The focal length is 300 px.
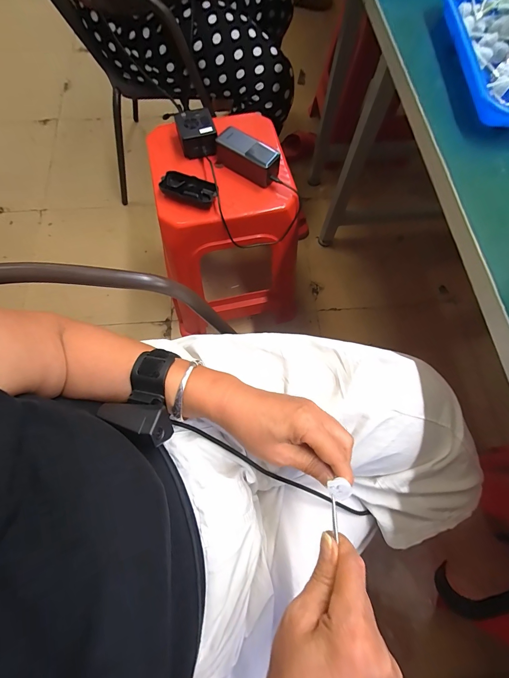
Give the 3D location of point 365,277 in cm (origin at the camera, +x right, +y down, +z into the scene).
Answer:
(41.7, -23.2, 113.2)

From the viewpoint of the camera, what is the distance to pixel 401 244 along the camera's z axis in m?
1.177

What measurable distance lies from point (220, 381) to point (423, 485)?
263 millimetres

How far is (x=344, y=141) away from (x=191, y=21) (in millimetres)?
640

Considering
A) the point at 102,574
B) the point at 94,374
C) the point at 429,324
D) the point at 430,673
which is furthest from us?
the point at 429,324

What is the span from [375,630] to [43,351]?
0.328 m

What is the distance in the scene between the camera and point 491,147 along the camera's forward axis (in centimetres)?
31.0

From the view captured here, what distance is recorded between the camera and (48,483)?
0.571 feet

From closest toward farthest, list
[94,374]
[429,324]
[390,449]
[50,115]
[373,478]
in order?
[94,374], [390,449], [373,478], [429,324], [50,115]

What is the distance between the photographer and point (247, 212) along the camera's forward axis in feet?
2.006

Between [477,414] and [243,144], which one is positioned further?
[477,414]

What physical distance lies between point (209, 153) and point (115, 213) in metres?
0.769

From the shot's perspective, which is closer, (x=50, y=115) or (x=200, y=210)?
(x=200, y=210)

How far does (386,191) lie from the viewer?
3.971 feet

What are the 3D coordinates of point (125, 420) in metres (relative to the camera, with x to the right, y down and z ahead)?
(-0.114, 0.072, 0.266)

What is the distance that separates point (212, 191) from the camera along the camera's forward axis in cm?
60.0

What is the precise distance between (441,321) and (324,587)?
3.452 feet

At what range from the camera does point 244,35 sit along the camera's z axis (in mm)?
761

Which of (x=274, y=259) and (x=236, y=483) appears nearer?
(x=236, y=483)

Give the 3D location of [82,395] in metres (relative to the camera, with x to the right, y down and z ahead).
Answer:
(-0.171, 0.057, 0.299)

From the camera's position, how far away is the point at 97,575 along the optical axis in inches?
6.83

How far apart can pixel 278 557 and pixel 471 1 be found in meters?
0.692

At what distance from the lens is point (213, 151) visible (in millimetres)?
654
